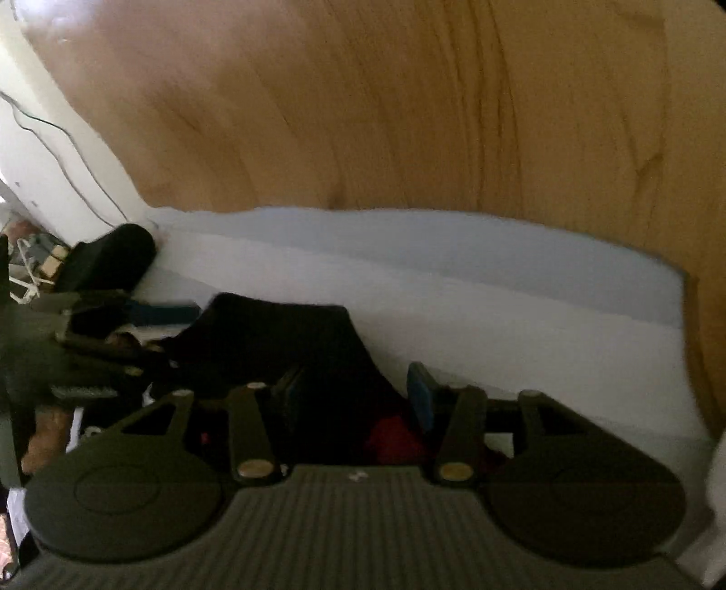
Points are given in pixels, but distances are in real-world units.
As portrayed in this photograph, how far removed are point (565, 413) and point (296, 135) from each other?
8.85 inches

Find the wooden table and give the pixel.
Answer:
(408, 113)

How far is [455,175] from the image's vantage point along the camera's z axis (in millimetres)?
174

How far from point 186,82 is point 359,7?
0.18m

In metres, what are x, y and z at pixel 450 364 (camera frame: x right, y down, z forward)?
(0.039, 0.032, 0.138)

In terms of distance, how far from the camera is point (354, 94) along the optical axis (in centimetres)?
16.4

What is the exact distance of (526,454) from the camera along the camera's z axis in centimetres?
5.6

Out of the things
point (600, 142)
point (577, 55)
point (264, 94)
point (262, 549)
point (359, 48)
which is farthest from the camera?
point (264, 94)

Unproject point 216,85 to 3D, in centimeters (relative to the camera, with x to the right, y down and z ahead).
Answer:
(-11.3, -16.0, 20.4)

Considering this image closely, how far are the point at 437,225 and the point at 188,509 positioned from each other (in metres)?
0.18

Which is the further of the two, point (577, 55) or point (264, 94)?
point (264, 94)

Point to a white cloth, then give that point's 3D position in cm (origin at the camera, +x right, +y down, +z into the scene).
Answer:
[499, 294], at (6.6, 0.2, 14.9)

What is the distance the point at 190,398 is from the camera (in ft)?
0.25

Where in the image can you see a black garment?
(272, 335)

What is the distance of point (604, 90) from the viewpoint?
8.8 centimetres

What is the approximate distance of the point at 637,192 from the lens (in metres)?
0.11

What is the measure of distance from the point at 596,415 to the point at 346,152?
0.662 feet

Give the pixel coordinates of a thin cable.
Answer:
(49, 147)

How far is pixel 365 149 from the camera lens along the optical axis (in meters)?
0.20

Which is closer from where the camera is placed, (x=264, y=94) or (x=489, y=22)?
(x=489, y=22)

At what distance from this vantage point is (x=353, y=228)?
0.716 feet
